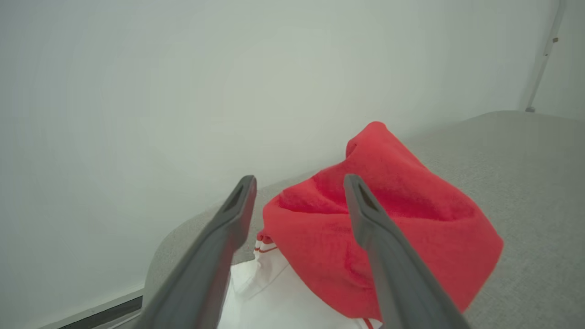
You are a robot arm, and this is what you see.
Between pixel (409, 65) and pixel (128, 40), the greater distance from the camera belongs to pixel (409, 65).
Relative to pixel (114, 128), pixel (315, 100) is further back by 0.115 meters.
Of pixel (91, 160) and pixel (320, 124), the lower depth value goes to pixel (91, 160).
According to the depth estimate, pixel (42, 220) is 0.352 meters from the camera.
